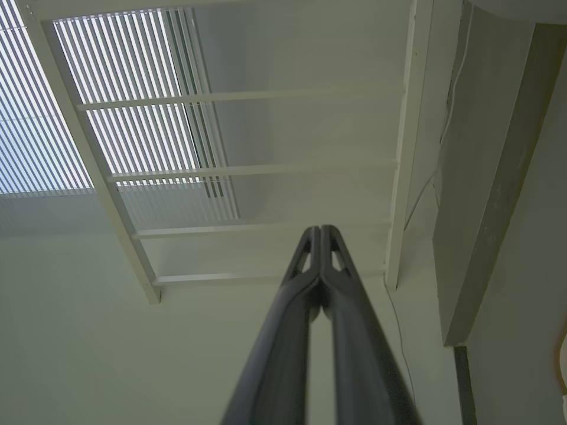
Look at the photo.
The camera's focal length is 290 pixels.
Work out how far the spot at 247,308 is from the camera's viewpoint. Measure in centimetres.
102.2 centimetres

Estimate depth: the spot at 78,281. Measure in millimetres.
1131 millimetres

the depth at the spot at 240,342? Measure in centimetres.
99.2 centimetres

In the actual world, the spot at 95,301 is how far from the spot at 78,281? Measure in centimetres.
11.2 centimetres

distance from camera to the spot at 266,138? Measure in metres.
0.982 metres

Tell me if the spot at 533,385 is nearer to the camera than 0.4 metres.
No

